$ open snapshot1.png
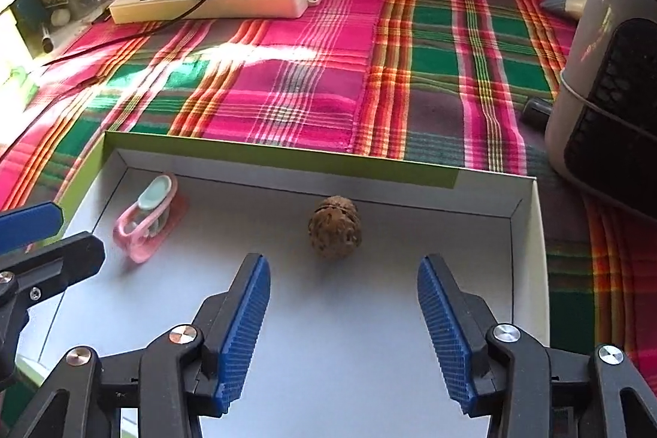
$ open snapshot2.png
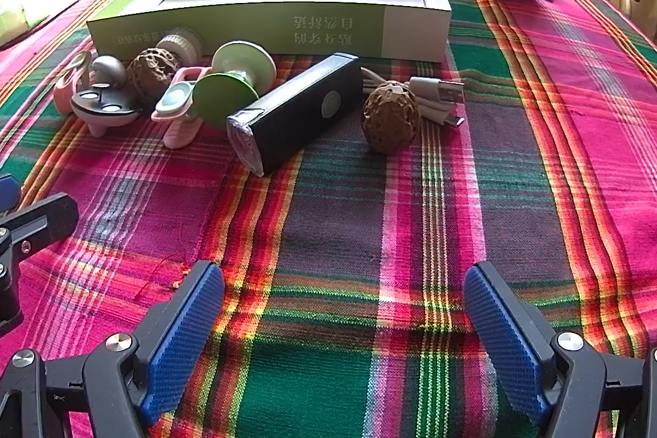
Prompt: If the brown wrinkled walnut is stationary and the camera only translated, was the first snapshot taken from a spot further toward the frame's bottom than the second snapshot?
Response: no

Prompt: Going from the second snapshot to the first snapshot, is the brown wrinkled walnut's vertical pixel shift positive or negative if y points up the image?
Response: negative

